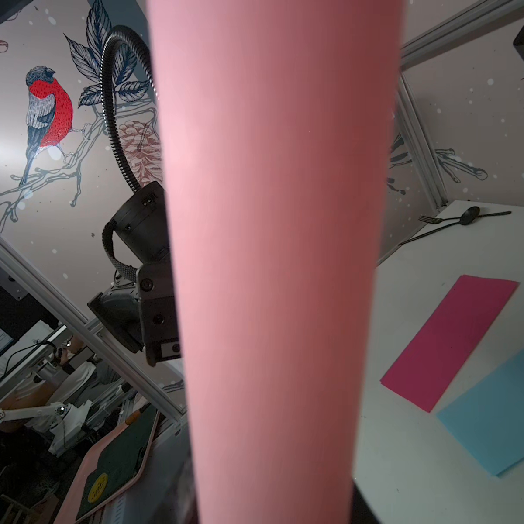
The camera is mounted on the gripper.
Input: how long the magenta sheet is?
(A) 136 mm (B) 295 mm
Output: B
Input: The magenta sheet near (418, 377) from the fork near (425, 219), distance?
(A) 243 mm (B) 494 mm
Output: B
